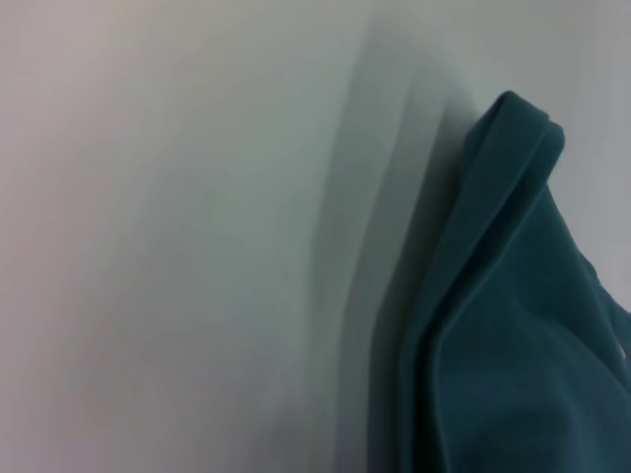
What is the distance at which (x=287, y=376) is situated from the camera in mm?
178

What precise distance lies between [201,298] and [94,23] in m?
0.070

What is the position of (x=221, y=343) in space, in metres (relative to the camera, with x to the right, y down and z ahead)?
(-0.023, 0.027, 0.160)

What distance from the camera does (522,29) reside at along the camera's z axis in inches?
14.70

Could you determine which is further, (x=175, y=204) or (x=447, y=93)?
(x=447, y=93)

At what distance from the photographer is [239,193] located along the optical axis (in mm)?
171

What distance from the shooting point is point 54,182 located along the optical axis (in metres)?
0.129

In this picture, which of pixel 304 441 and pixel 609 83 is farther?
pixel 609 83

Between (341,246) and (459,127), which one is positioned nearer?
(341,246)

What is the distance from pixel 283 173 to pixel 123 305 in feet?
0.227

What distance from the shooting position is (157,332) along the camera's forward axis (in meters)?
0.145

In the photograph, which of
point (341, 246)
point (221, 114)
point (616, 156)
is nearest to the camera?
point (221, 114)

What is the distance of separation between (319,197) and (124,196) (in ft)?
0.244

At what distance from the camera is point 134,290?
0.141 m

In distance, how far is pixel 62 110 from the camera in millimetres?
132

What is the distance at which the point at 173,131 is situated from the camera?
15.5 cm

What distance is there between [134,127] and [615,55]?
0.564m

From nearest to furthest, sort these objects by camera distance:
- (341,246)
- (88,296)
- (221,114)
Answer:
(88,296) → (221,114) → (341,246)

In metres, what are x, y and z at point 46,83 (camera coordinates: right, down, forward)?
(-0.056, -0.034, 0.129)

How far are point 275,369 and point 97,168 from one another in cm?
7.6

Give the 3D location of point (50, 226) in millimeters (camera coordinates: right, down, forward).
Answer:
(-54, -3, 127)

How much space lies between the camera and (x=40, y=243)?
0.411 feet

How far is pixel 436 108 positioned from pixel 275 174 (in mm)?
119
